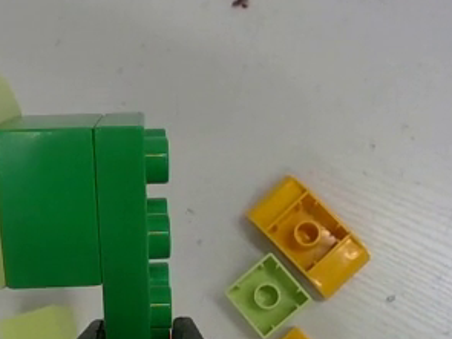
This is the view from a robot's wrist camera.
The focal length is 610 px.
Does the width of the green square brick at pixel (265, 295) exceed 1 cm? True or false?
True
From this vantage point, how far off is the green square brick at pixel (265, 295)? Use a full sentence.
The green square brick at pixel (265, 295) has a depth from the camera of 0.31 m.
